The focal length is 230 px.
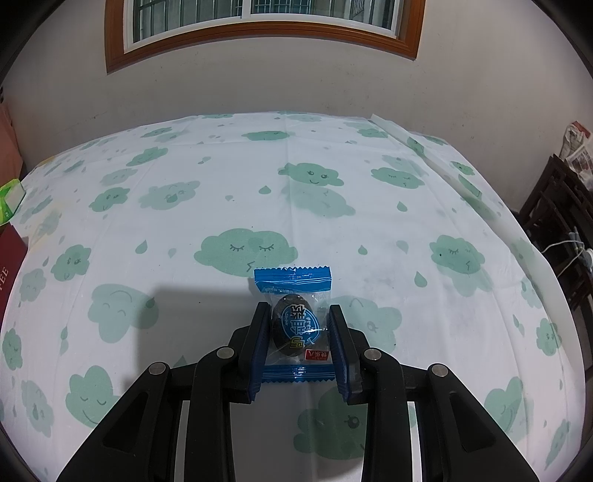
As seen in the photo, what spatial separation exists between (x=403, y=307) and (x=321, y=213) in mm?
100

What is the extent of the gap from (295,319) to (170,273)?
0.314 feet

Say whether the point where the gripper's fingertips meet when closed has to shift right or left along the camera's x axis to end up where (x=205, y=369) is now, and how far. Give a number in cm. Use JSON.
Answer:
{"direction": "left", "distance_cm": 3.2}

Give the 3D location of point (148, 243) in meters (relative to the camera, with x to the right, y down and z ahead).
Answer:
(-0.120, -0.006, 0.156)

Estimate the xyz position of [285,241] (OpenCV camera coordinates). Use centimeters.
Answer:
(-0.9, -0.7, 16.7)

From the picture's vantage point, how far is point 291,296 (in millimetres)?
116

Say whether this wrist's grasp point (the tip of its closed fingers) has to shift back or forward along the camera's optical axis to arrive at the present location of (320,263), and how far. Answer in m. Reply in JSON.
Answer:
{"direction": "forward", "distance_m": 0.027}

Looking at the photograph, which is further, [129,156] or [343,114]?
[343,114]

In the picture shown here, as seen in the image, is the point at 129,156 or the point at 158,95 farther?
the point at 158,95

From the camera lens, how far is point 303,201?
19.8 centimetres

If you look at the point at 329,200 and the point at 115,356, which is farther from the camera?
the point at 329,200

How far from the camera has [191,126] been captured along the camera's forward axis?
32.8 cm

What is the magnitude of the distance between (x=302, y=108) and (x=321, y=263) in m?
0.987

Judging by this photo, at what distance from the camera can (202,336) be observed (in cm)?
11.6

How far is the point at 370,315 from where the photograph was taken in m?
0.133

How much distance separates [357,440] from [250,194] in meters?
0.203

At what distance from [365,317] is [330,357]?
0.132ft

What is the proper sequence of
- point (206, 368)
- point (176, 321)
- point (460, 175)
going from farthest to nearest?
point (460, 175) → point (176, 321) → point (206, 368)

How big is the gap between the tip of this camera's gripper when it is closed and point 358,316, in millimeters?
37

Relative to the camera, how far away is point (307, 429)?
8.8 cm

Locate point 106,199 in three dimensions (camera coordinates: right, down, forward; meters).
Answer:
(-0.223, -0.061, 0.192)

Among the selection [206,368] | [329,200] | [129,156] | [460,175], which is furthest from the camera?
[129,156]

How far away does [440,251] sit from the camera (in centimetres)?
17.2

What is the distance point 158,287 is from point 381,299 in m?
0.150

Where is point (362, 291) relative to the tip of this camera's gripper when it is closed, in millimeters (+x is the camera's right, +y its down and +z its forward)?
(41, -10, 14)

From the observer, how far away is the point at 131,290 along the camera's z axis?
129 millimetres

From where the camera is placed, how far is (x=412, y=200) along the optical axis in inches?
8.56
